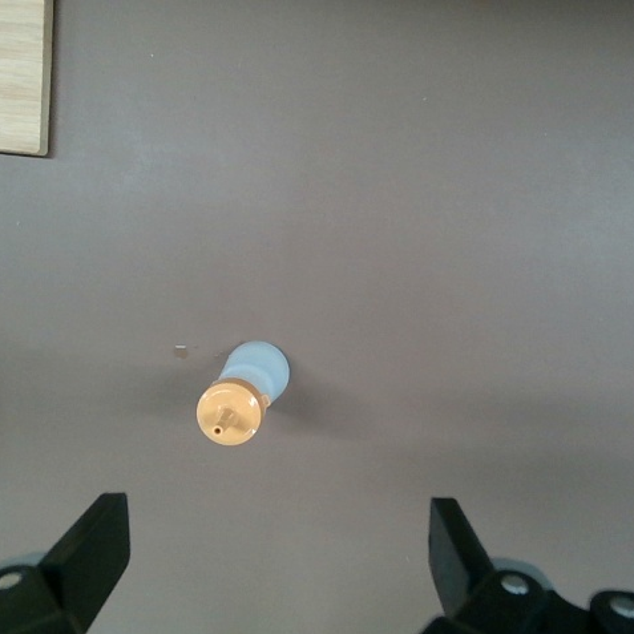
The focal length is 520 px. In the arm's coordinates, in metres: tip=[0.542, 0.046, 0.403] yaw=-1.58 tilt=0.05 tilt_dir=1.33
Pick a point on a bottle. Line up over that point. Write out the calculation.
Bottle: pixel (253, 379)
Spot straight below the gripper: (321, 336)
Offset right in the image ~ -0.057 m
Offset up in the image ~ -0.022 m
Image right, in the arm's axes = (cos(yaw), sin(yaw)) = (cos(-1.58), sin(-1.58)) = (-0.009, -1.000)
Image up, in the arm's axes = (-sin(yaw), cos(yaw)) = (1.000, -0.009)
Move = offset right * image right + offset up * image up = -0.057 * (-0.009, -1.000) + (-0.022) * (1.000, -0.009) = (-0.021, 0.057) m
New position = tip + move = (0.542, 0.046) + (-0.021, 0.057) = (0.521, 0.103) m
Length of the move = sqrt((-0.021)**2 + 0.057**2) = 0.061 m
Lined up before moving (within 0.02 m)? 0.061 >= 0.02, so no
